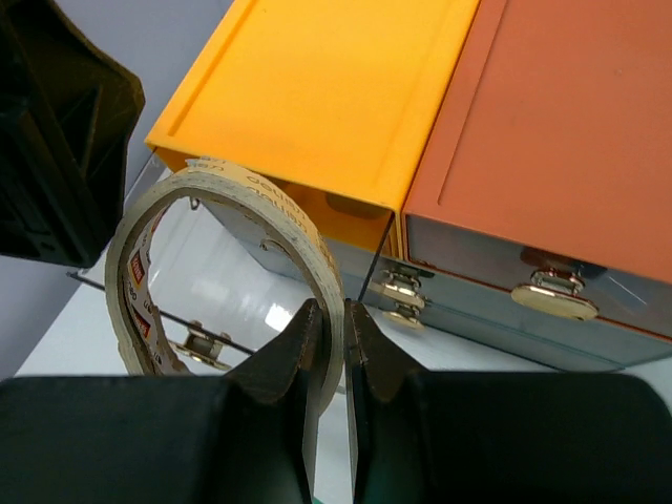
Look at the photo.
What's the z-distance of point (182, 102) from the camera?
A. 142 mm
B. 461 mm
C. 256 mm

C.

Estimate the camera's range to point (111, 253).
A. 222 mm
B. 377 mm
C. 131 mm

C.

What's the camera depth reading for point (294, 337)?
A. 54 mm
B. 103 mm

B.

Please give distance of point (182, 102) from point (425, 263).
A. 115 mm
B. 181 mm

B.

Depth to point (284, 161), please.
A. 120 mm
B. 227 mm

B.

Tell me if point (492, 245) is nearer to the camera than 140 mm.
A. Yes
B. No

B.

